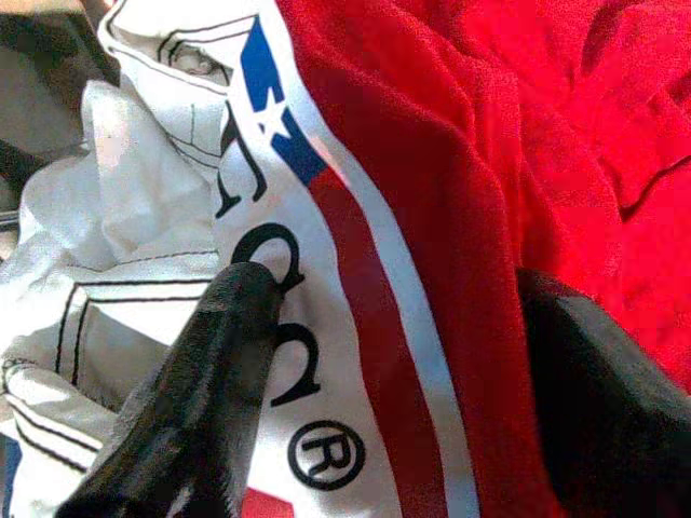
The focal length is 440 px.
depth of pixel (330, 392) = 3.6 in.
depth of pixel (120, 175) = 7.1 in.
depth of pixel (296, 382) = 3.7 in.
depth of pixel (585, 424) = 2.4 in.
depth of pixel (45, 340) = 5.9 in.
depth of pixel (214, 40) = 7.5 in.
